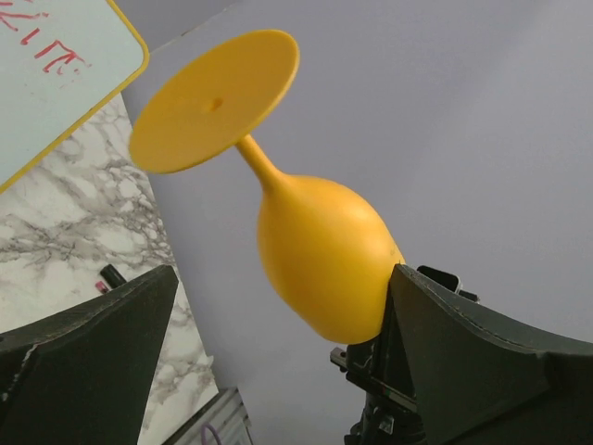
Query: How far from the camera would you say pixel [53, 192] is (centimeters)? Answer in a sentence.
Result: The camera sees pixel [53, 192] at a depth of 53.2 centimeters.
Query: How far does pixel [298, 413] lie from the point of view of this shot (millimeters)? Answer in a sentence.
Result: Looking through the camera, pixel [298, 413] is about 743 millimeters away.
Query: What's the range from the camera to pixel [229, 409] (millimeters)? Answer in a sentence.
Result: Relative to the camera, pixel [229, 409] sits at a depth of 734 millimeters.
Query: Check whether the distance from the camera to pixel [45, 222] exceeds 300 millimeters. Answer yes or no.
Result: yes
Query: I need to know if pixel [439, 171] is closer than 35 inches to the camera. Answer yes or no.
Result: yes
